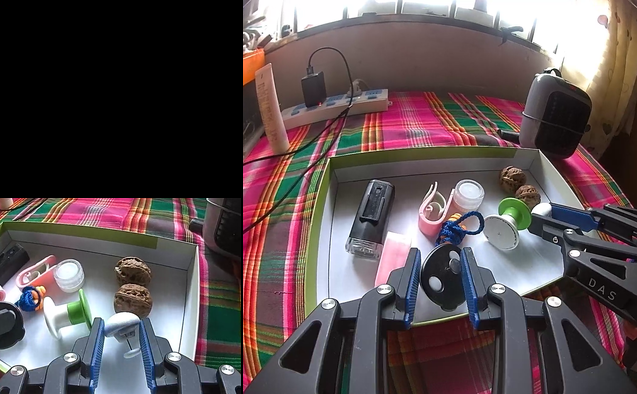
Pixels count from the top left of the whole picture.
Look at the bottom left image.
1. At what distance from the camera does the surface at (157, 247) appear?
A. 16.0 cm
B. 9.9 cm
A
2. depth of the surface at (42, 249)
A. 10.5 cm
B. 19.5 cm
B
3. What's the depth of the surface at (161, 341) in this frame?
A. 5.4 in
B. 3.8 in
B
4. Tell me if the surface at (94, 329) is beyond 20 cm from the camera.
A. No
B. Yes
A
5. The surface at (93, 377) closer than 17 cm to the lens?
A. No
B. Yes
B
